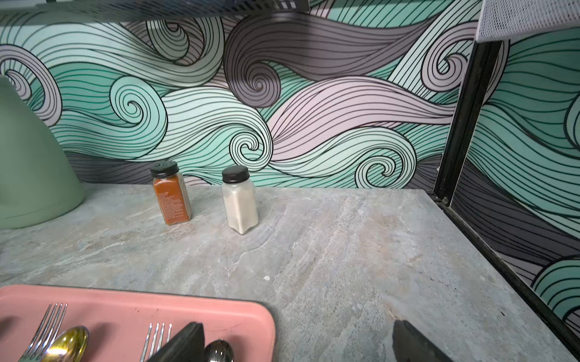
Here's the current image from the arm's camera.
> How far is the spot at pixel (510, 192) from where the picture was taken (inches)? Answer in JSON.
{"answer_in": 14.2}
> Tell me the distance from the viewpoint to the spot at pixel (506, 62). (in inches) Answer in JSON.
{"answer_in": 14.5}
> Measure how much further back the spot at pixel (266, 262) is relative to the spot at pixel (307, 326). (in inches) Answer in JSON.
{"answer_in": 3.2}
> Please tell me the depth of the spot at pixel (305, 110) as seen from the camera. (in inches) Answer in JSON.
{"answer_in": 19.0}
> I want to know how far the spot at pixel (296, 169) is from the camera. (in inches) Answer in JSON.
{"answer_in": 21.6}
